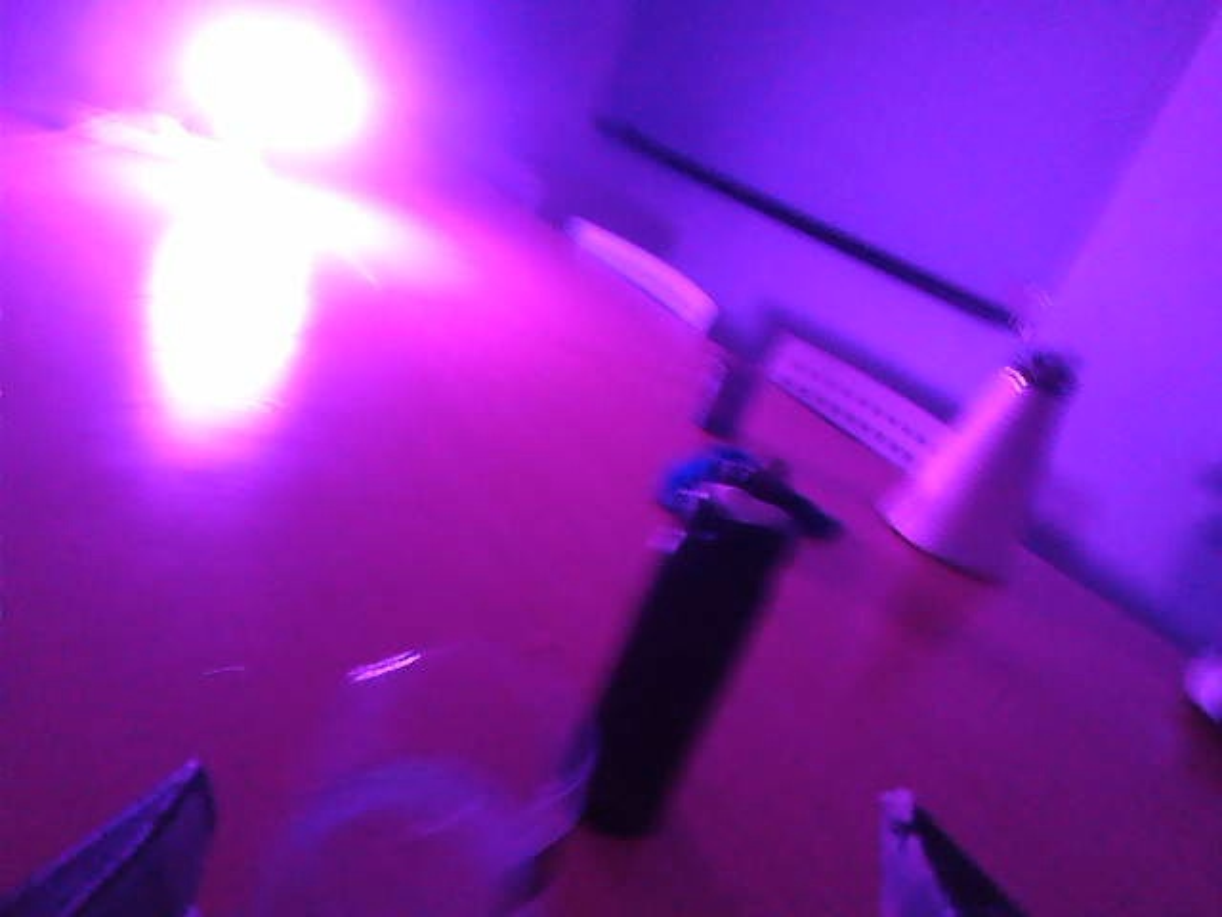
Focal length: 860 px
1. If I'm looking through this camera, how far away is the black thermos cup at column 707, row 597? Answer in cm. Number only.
43.7
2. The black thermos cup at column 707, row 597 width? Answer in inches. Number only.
2.2
